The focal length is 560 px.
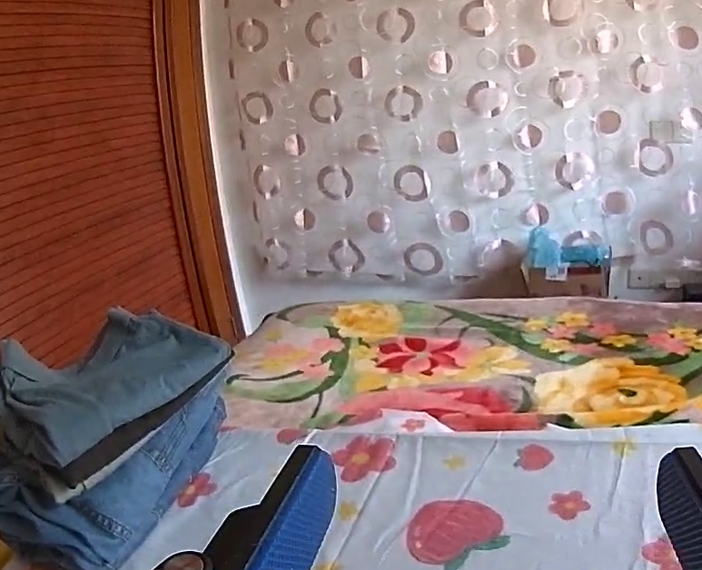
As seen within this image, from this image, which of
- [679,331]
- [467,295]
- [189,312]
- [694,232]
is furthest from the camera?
[467,295]

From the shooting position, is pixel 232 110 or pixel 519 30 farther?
pixel 232 110

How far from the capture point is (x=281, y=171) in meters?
2.291

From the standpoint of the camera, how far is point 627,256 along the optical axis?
6.342 ft

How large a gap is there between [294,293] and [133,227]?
1.246m

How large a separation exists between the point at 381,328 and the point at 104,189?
732 mm

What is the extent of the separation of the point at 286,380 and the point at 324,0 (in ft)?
4.937

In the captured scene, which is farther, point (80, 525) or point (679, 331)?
point (679, 331)

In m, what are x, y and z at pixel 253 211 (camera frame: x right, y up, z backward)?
(-0.412, 0.302, -2.390)

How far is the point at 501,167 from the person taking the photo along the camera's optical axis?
2007mm

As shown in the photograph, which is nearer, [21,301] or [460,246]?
[21,301]

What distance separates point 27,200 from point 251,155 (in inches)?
56.43

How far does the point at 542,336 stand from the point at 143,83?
1100 millimetres

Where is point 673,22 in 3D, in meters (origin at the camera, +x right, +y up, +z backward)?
(1.047, 0.940, -1.623)

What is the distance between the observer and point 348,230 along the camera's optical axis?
2.272 metres

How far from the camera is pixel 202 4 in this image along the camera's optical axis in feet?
7.128

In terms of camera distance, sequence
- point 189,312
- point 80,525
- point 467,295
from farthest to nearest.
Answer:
point 467,295 → point 189,312 → point 80,525

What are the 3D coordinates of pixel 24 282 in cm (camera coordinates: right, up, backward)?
(-60.4, 1.4, -93.4)

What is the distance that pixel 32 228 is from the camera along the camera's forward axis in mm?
952

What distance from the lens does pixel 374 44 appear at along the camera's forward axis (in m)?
2.010

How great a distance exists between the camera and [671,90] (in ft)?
5.585

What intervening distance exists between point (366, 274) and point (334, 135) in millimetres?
558

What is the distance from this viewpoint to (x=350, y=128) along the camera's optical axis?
214.2cm
